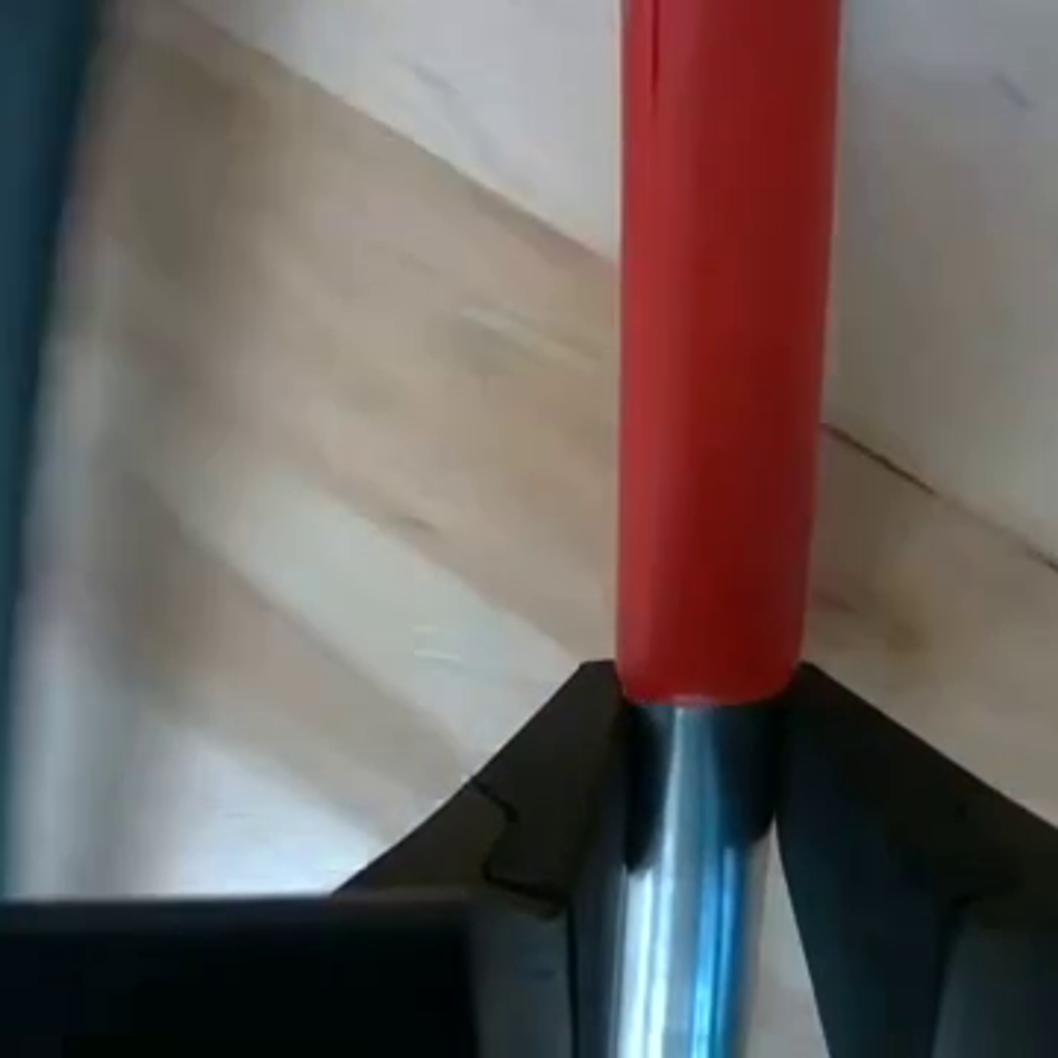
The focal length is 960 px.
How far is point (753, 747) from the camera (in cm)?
9.5
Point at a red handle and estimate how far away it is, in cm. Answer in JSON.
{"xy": [730, 63], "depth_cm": 8.2}
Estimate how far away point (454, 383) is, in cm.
11.4
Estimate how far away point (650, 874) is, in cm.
9.7
